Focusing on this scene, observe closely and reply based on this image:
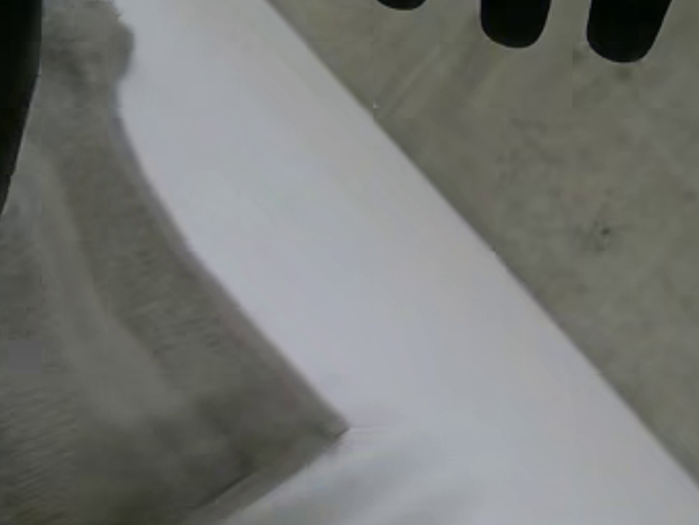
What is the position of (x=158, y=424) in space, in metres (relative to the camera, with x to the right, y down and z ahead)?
(-0.065, 0.055, 0.275)

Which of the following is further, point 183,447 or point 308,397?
point 308,397

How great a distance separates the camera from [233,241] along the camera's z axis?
1.304ft

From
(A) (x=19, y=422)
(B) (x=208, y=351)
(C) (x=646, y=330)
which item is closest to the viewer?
(A) (x=19, y=422)

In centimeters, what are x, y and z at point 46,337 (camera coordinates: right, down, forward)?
(-10.1, 2.5, 27.2)

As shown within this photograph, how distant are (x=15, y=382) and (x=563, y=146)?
0.495 metres

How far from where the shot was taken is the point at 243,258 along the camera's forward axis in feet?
1.284

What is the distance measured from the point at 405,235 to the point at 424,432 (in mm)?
206

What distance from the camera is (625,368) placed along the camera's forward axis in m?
0.624

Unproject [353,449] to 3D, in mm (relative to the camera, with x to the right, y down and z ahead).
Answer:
(2, 78, 335)

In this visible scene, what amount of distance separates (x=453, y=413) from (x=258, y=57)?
0.344 meters

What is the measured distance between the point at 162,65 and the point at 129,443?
299 millimetres

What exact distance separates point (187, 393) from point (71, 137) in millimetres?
143

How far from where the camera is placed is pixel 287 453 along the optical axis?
0.306 m

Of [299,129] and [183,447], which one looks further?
[299,129]

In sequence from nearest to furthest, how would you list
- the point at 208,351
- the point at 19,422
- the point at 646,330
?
the point at 19,422 → the point at 208,351 → the point at 646,330

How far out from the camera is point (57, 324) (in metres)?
0.279

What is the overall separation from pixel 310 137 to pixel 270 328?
24.4cm

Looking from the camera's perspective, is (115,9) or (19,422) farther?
(115,9)

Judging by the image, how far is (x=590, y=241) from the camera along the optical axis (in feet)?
2.087

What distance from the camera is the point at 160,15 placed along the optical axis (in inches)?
21.93

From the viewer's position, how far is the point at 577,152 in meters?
0.639

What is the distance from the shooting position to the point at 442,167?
0.699m
